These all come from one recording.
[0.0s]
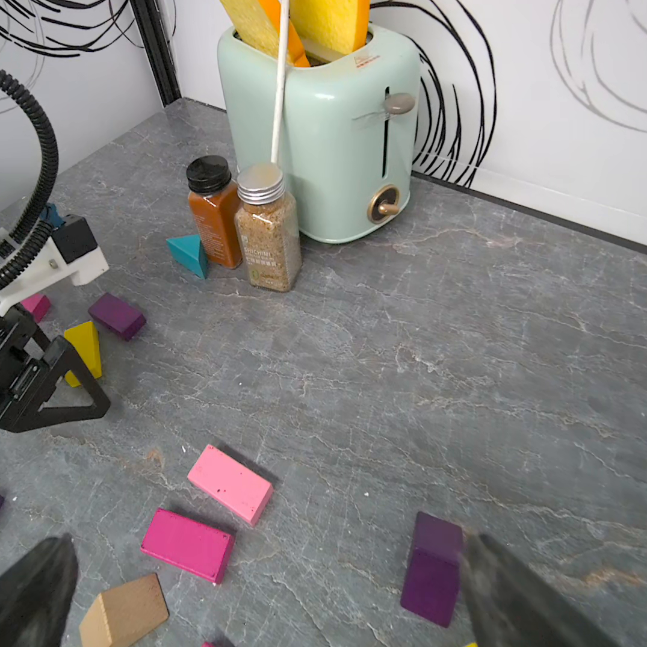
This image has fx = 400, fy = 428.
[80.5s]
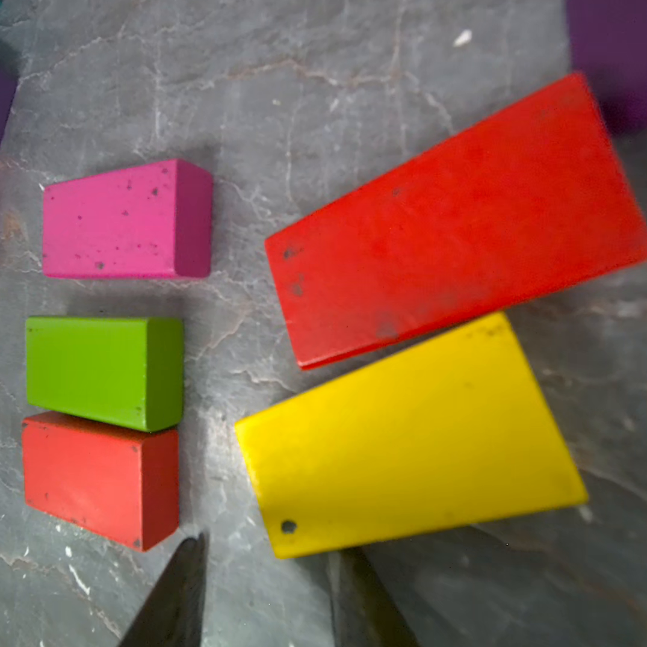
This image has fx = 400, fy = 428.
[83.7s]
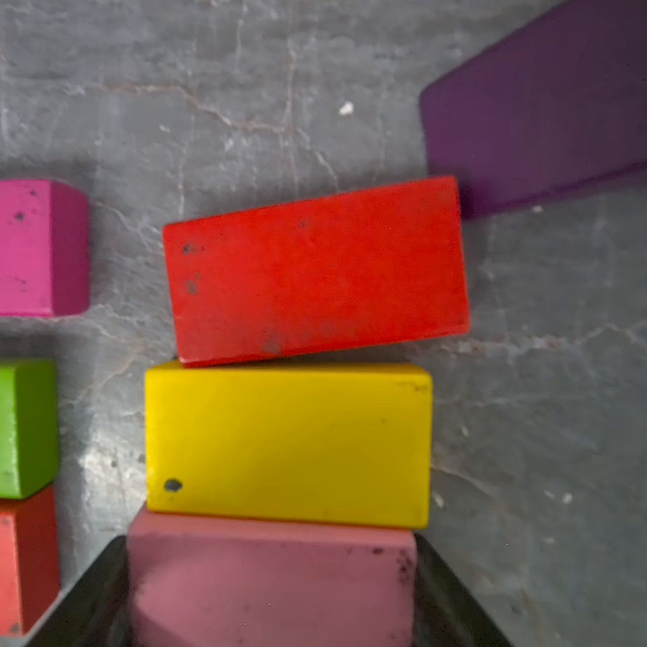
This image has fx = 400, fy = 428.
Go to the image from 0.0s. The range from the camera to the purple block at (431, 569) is 10 in.
